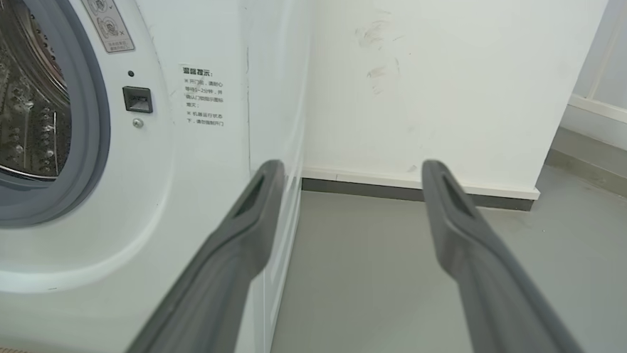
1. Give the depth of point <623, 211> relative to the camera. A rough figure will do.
39 inches
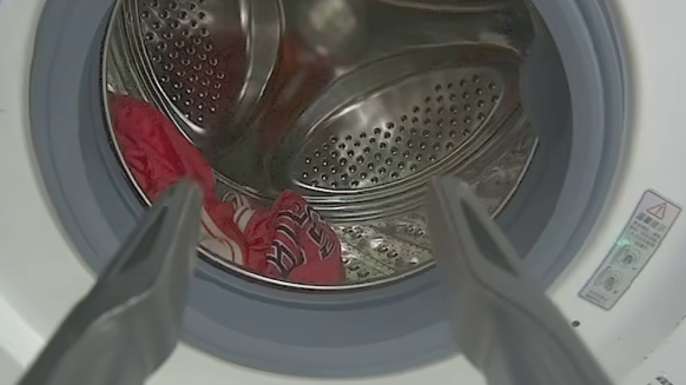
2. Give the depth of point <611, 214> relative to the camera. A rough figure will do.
14 inches
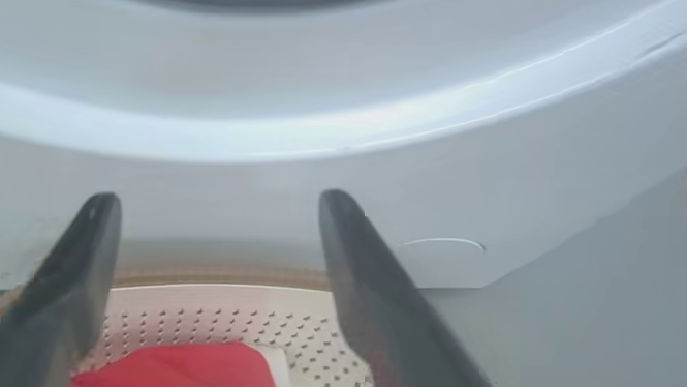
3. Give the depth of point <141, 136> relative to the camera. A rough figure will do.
10 inches
